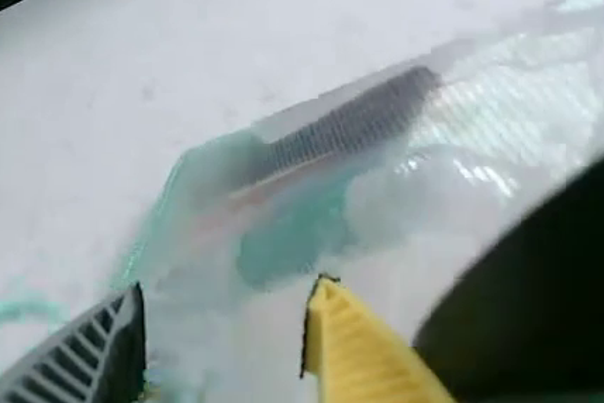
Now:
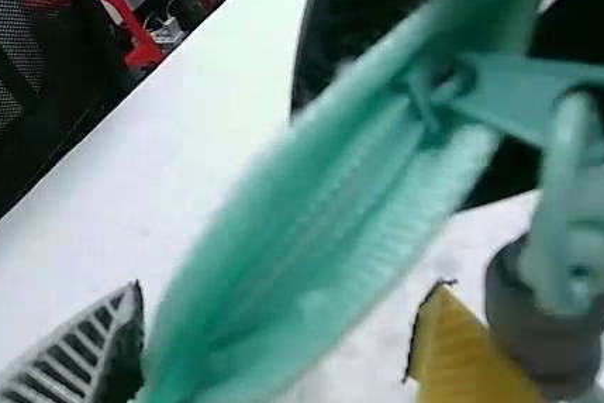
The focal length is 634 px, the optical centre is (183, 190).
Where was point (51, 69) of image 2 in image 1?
out of view
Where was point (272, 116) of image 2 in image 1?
[341, 8]
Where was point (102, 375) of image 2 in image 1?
on the gripper
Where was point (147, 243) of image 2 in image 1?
[147, 110]
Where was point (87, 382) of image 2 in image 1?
on the gripper
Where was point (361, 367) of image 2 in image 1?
hidden
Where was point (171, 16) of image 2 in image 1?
out of view
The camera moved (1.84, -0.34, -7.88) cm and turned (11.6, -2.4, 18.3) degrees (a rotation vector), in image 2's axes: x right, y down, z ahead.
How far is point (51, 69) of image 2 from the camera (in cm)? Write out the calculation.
Match in image 1: out of view, so can't triangulate
Depth by eye ≈ 66.5 cm
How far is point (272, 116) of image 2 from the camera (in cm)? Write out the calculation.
Match in image 1: (341, 8)
Lens distortion: small
Without the rotation = (341, 8) rotated by (-11.6, 2.4, -18.3) degrees = (318, 95)
Parallax in x = 318 - 272 = 46 px
Pixels from centre = 318 - 183 = 135 px
Depth = (focal length × move right - pixels from centre × move ahead) / parallax = (634 × 1.84 - 135 × (-7.88)) / 46 = (1166.56 - (-1063.8)) / 46 = 2230.36 / 46 = 48.5 cm
